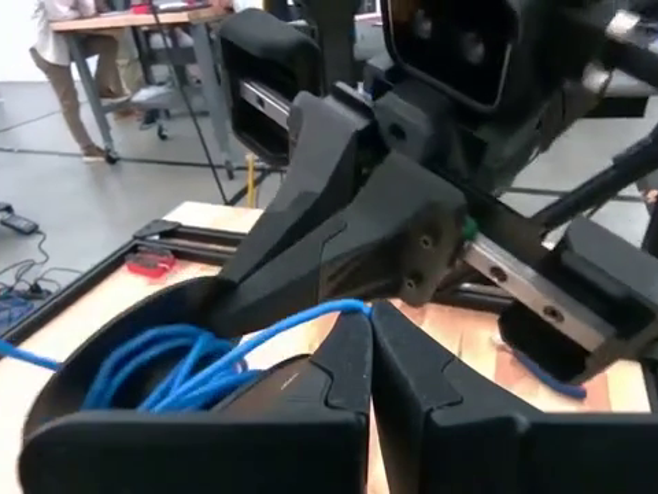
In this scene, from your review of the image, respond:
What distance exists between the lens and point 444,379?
6.7 centimetres

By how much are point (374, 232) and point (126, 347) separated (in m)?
0.078

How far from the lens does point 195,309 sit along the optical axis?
0.126 metres

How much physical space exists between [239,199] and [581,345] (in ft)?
8.102

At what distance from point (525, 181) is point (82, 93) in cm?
294.5

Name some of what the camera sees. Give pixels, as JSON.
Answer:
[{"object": "single blue strand", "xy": [291, 321]}]

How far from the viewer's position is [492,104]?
0.144m

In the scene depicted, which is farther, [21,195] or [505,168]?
[21,195]

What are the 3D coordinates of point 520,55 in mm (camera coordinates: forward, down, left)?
(130, -56, -56)

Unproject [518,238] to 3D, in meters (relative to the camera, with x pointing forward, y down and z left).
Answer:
(0.146, -0.003, -0.062)

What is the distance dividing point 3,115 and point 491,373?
5.158 meters

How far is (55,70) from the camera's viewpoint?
9.080 ft

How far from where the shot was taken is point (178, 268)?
683mm

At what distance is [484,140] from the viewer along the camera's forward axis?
154 millimetres

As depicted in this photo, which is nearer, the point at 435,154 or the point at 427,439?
the point at 427,439

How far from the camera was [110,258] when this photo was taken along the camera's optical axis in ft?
2.280

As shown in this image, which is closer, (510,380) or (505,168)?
(505,168)

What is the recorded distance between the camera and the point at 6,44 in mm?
4520
